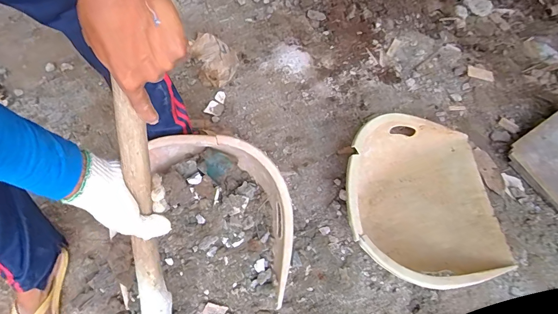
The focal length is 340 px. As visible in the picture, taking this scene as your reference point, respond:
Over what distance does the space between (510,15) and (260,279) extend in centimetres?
135.6

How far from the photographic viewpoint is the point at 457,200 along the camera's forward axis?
864 millimetres

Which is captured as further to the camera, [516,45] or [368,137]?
[516,45]

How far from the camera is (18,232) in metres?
0.666

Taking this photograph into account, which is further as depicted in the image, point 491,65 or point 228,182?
point 491,65

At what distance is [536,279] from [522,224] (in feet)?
0.441

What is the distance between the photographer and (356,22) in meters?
1.148

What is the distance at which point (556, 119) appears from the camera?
96.8 centimetres

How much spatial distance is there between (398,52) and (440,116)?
10.26 inches

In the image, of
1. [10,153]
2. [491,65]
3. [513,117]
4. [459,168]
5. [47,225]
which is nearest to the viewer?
[10,153]

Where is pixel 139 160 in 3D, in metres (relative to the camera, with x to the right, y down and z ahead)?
(-0.183, 0.005, 0.439)

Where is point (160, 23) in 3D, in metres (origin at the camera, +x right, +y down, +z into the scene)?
(-0.112, -0.127, 0.319)

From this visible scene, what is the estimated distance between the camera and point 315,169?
0.927 m

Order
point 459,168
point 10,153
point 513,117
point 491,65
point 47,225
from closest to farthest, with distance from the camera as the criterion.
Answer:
point 10,153, point 47,225, point 459,168, point 513,117, point 491,65

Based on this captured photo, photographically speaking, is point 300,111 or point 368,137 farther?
point 300,111

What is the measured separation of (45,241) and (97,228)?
0.426ft

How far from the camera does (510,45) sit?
3.924 ft

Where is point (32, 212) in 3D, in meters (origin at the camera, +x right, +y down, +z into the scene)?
(-0.522, 0.118, 0.710)

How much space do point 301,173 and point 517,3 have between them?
3.795 ft

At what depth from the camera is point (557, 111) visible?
0.995 metres

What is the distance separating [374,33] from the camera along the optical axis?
1.133 meters

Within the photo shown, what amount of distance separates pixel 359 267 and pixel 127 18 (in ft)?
2.422

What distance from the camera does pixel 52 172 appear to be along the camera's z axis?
0.366 m
